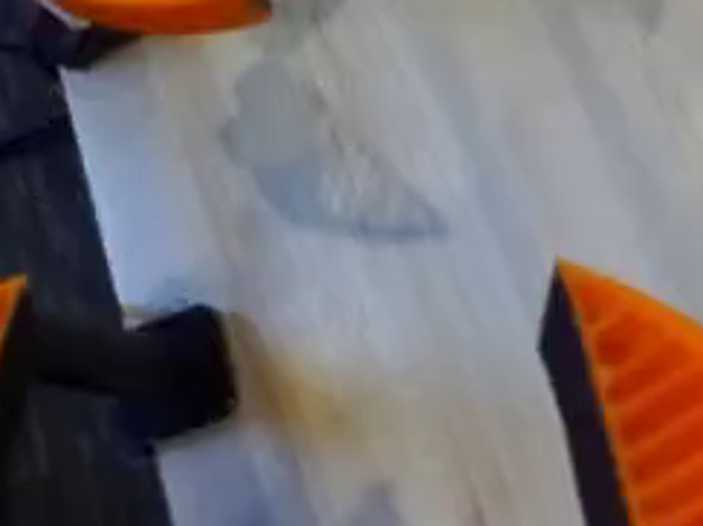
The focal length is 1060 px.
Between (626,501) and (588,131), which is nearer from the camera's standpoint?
(626,501)

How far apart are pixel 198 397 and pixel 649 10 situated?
21.8cm

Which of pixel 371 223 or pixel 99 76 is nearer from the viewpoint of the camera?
pixel 371 223

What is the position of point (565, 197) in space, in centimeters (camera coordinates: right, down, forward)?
(7.6, -2.3, 38.5)

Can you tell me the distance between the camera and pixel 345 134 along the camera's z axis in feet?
1.38

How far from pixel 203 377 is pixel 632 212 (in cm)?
16.7

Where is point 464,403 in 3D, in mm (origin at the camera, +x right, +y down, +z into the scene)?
(39, 50, 381)

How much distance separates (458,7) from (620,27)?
62mm

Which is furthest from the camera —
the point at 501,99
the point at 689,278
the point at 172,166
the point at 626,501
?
the point at 172,166

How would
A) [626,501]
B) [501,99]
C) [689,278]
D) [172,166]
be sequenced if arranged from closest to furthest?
[626,501], [689,278], [501,99], [172,166]

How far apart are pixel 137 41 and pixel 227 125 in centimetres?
6.4

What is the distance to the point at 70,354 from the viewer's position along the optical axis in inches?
13.68

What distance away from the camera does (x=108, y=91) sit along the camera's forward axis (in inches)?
18.14

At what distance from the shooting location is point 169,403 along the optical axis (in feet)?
1.30

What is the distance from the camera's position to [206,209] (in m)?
0.43

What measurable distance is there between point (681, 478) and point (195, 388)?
284 mm

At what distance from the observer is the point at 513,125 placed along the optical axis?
0.40 metres

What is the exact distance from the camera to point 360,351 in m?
0.40

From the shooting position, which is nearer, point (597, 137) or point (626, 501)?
point (626, 501)

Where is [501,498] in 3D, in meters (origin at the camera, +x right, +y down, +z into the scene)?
(0.051, 0.081, 0.370)

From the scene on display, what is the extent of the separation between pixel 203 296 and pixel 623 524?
12.08 inches

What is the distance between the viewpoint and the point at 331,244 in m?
0.41

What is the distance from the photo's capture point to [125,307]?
1.428ft
